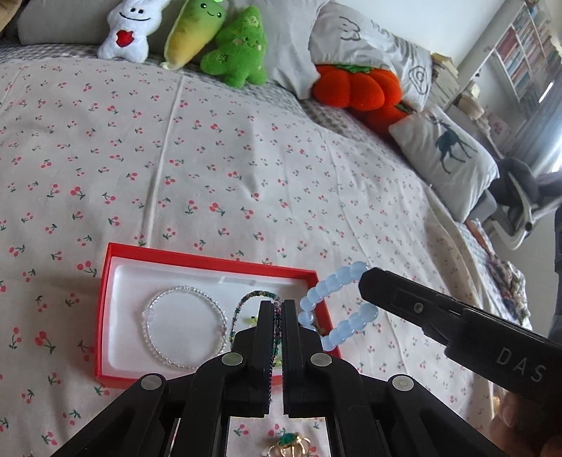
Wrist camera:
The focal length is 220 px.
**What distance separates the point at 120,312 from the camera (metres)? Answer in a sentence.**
The point at 120,312 appears at a camera distance of 0.145 meters.

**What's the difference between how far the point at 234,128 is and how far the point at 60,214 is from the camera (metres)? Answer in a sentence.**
Measured from the camera, the point at 234,128 sits behind the point at 60,214 by 0.182 meters.

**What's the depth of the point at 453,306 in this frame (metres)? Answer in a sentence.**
In camera coordinates, the point at 453,306 has a depth of 0.093 meters.

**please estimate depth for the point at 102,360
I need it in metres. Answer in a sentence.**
The point at 102,360 sits 0.112 meters from the camera.

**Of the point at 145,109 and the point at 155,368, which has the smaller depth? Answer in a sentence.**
The point at 145,109 and the point at 155,368 differ in depth, and the closer of them is the point at 155,368.

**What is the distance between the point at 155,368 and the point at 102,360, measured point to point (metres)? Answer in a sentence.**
A string stretched from the point at 155,368 to the point at 102,360 would measure 0.037 meters.

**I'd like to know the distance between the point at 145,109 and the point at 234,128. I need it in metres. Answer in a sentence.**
The point at 145,109 and the point at 234,128 are 0.137 meters apart.

